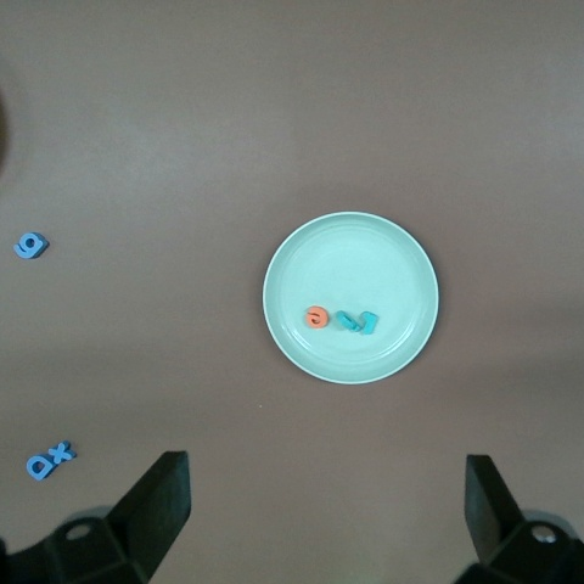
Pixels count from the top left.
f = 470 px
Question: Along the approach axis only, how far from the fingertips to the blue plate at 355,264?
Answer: 39.0 centimetres

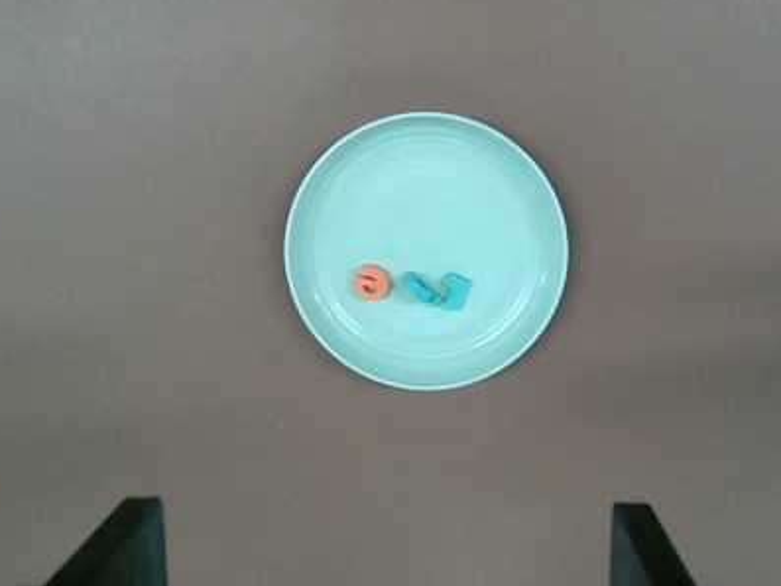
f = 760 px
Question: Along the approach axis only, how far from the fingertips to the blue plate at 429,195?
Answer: 39.0 centimetres

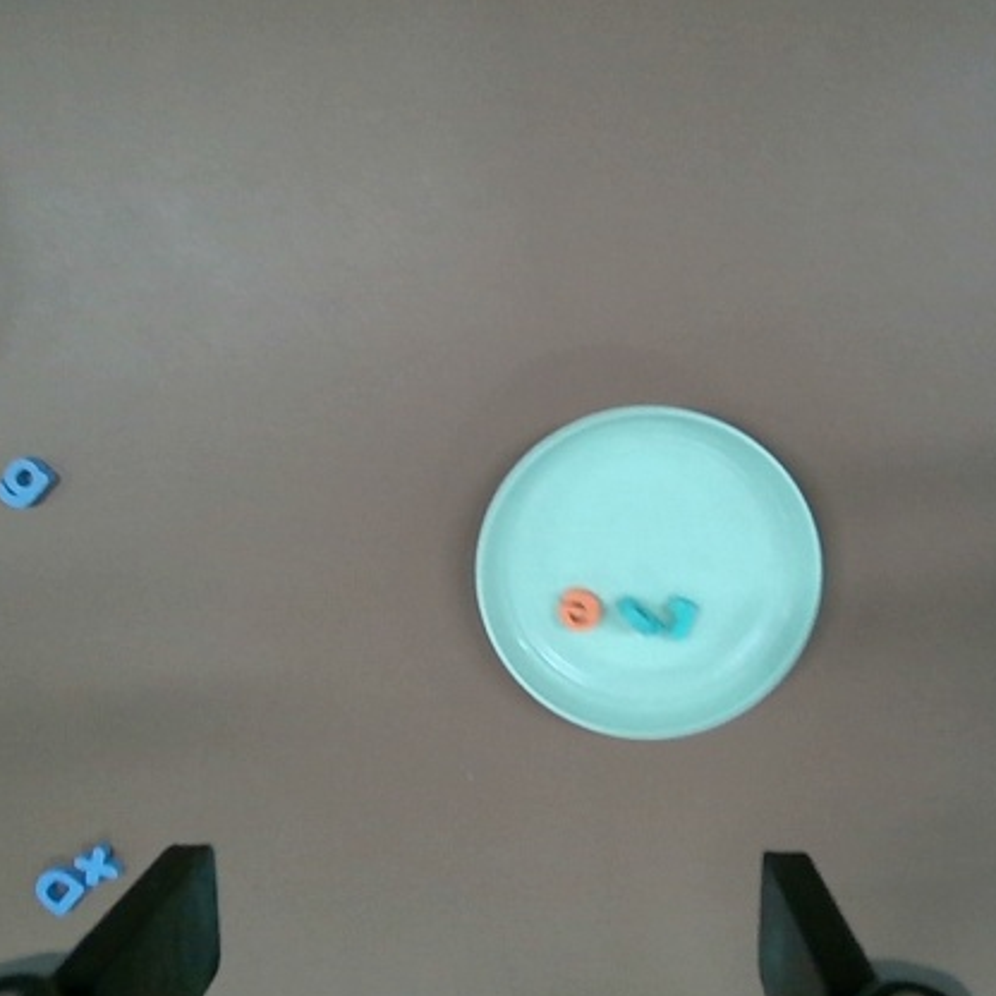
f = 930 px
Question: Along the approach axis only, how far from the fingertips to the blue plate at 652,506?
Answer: 38.6 centimetres

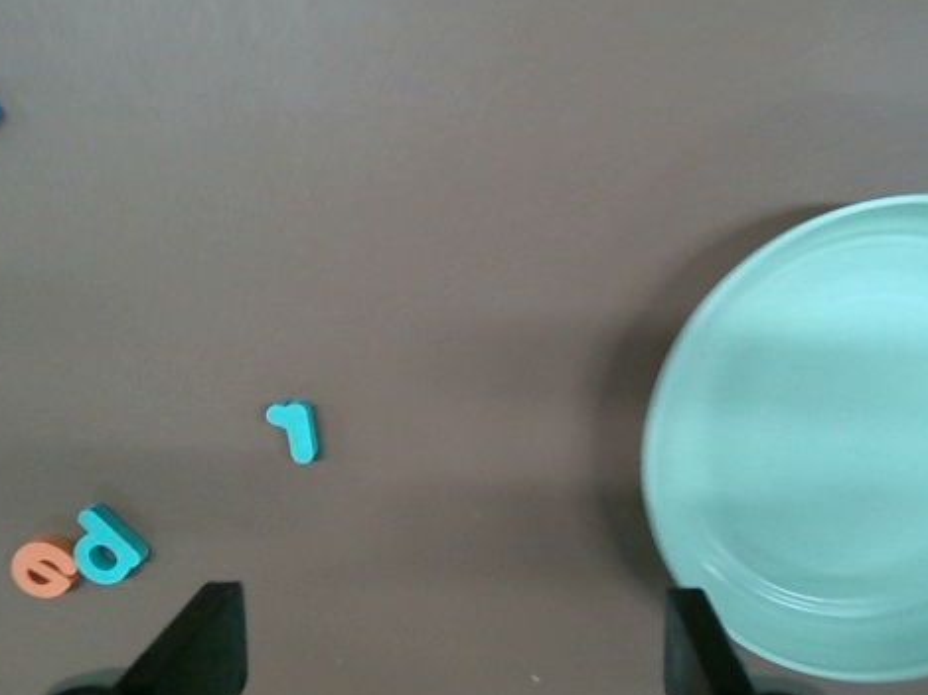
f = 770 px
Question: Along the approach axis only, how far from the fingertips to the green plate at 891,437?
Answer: 15.0 centimetres

